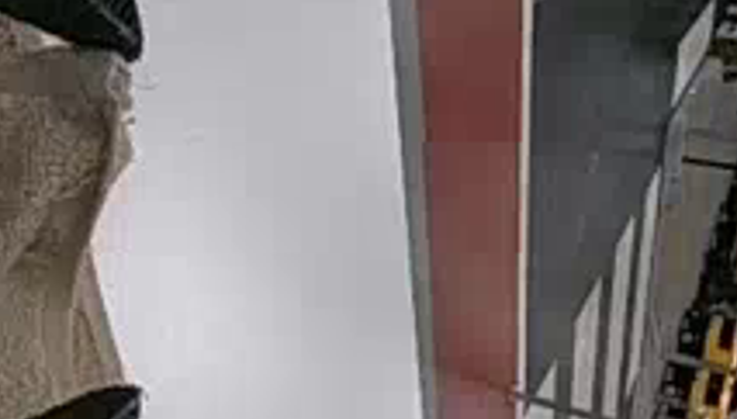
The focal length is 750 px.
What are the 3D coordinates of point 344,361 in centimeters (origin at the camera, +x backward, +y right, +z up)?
(-42.5, -1.3, -8.6)

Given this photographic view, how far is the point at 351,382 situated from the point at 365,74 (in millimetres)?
176

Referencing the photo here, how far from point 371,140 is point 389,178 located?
0.106 ft

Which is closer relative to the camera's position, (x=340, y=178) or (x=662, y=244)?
(x=340, y=178)

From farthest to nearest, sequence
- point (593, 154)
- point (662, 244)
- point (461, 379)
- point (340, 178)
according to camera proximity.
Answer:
point (662, 244) → point (593, 154) → point (461, 379) → point (340, 178)

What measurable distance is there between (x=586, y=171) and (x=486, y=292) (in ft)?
4.590

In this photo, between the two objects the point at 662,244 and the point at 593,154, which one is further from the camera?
the point at 662,244

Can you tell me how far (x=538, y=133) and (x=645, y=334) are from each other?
4.441m

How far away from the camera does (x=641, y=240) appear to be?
235.31 inches

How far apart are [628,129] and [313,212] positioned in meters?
4.871

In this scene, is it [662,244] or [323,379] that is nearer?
[323,379]

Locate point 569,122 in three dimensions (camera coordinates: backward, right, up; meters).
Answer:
(-3.687, 1.007, 0.431)

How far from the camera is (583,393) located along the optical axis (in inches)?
200.31

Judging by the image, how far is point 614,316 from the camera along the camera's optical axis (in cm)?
557.1

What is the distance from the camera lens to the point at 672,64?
5900 mm

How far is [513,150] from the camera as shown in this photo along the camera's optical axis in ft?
10.019

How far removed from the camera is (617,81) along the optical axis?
14.382 feet

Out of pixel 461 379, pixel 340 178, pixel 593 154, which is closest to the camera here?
pixel 340 178

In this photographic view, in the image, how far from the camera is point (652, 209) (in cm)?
616.7

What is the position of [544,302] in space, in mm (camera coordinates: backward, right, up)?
(-3853, 927, -490)

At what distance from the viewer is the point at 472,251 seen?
9.321 ft

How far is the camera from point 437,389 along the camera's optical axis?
2.872 m

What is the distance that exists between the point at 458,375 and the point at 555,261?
45.27 inches
